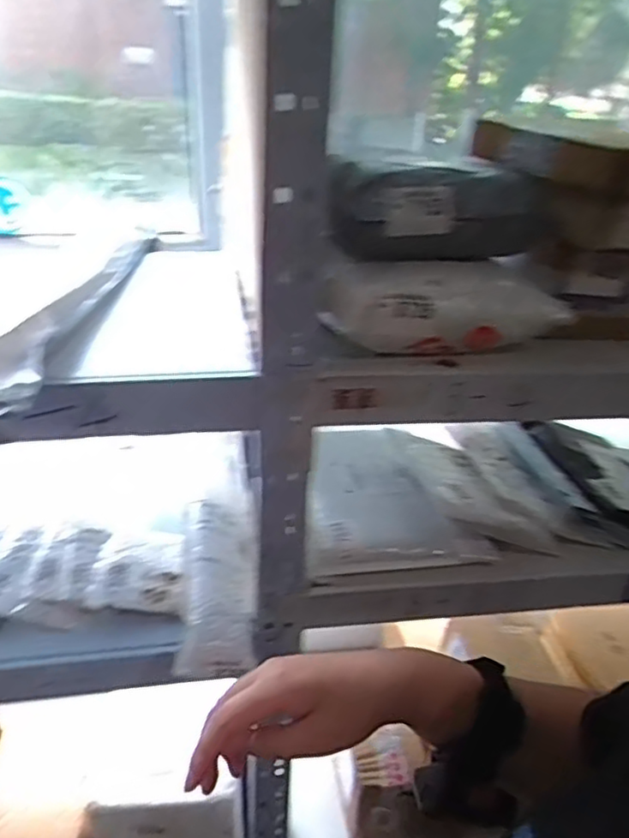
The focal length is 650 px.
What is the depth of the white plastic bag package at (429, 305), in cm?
57.4
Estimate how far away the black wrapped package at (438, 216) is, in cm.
56.3
